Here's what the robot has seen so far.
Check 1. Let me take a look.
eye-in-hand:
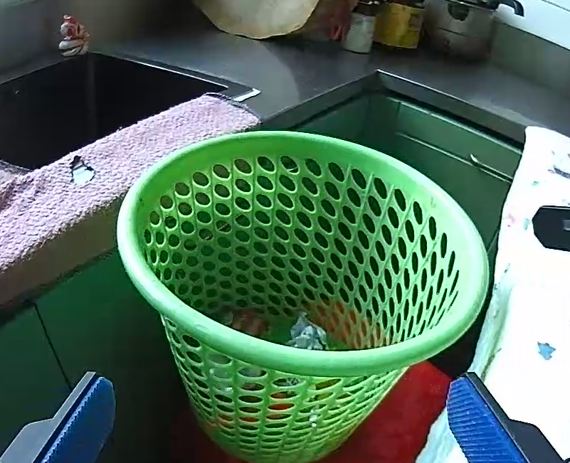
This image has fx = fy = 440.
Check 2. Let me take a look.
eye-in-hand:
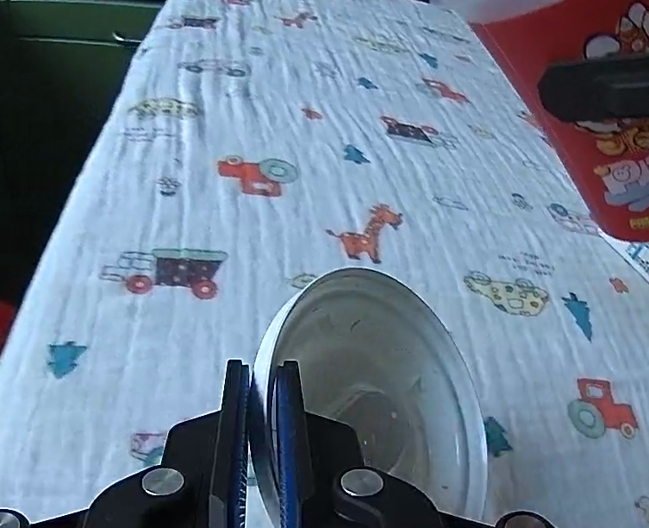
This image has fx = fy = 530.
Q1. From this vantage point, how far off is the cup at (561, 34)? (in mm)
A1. 132

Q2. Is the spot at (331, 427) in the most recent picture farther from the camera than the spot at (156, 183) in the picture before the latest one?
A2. no

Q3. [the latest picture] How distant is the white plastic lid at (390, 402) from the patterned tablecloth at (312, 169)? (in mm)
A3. 184

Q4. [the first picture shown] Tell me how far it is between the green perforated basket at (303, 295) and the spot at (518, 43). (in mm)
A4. 991

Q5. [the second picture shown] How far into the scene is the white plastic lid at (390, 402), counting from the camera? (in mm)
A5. 156

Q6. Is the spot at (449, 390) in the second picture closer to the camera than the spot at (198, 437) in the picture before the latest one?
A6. yes

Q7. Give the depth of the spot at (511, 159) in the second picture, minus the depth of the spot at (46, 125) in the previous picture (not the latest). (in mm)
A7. -301

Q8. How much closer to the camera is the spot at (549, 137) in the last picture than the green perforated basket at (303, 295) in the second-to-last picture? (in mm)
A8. 332

